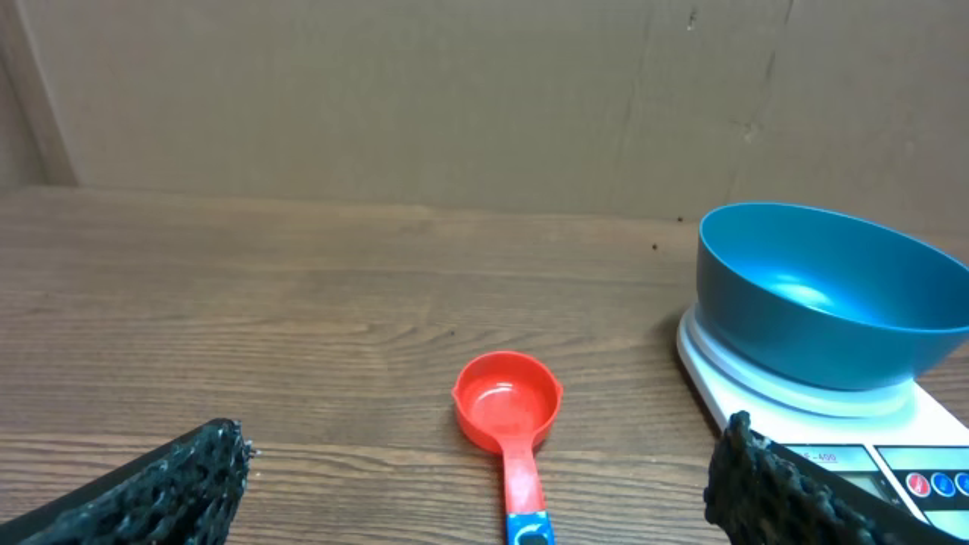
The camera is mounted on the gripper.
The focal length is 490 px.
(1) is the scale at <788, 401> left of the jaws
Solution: no
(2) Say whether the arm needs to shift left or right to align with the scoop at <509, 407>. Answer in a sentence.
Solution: Compared with the jaws, the scoop at <509, 407> is off to the right.
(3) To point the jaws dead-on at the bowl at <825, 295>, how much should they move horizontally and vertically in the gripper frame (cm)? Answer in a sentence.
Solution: The sideways and vertical offset from the gripper's axis to the bowl at <825, 295> is 26.7 cm to the right and 11.2 cm down.
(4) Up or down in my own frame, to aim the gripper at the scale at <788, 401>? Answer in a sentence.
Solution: To aim directly at the scale at <788, 401>, the end effector must shift, in its own frame, down.
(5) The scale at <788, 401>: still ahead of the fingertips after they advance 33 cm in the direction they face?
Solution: no
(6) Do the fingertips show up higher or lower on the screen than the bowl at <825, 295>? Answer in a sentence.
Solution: In the image, the fingertips appear lower than the bowl at <825, 295>.
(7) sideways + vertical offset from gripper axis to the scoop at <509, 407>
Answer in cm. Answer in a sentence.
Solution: The in-plane displacement from the gripper axis to the scoop at <509, 407> amounts to 1.5 cm to the right and 14.4 cm down.
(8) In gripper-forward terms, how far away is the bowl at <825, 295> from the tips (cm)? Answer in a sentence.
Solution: Ignoring sideways offset, the bowl at <825, 295> is ahead of the fingertips along the gripper's axis by 26.7 cm.
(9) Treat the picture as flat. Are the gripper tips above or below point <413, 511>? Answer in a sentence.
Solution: In the picture, the gripper tips are above point <413, 511>.
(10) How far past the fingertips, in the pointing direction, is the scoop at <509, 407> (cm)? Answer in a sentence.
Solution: Depth-wise, along the approach, the scoop at <509, 407> lies in front of the fingers by 17.4 cm.
